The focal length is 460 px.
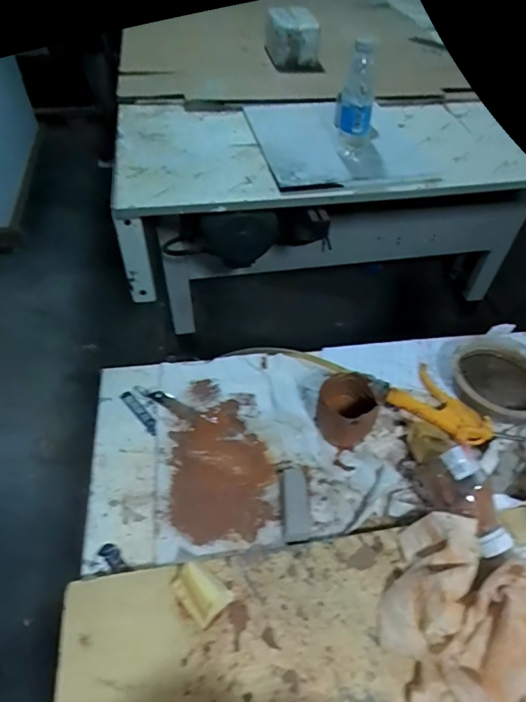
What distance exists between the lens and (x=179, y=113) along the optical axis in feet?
3.38

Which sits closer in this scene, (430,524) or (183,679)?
(183,679)

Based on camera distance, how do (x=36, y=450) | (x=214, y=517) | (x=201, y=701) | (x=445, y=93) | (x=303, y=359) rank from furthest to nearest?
(x=36, y=450) → (x=445, y=93) → (x=303, y=359) → (x=214, y=517) → (x=201, y=701)

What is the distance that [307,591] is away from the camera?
1.431ft

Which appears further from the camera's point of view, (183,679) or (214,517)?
(214,517)

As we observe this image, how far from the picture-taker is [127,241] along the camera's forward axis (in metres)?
0.91

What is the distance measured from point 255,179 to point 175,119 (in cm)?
25.8

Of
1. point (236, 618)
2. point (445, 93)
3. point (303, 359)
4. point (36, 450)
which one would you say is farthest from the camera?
point (36, 450)

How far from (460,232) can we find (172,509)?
1.42 meters

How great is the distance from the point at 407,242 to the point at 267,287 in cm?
56.5

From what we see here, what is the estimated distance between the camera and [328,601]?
0.43 m

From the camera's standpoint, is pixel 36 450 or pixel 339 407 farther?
pixel 36 450

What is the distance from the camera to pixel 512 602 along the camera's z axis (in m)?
0.38

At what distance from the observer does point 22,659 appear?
115.8 centimetres

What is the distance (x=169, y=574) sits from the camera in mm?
439

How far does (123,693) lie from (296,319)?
1663mm

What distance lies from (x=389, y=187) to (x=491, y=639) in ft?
2.57

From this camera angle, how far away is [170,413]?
572mm

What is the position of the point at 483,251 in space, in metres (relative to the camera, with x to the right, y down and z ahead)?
(0.800, -0.362, 1.681)

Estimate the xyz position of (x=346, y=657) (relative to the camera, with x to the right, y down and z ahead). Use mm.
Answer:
(73, 268, 405)

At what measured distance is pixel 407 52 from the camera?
1470mm

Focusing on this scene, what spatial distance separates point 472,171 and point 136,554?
0.95 metres

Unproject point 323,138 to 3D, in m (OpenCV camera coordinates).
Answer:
(0.125, -0.440, 0.959)
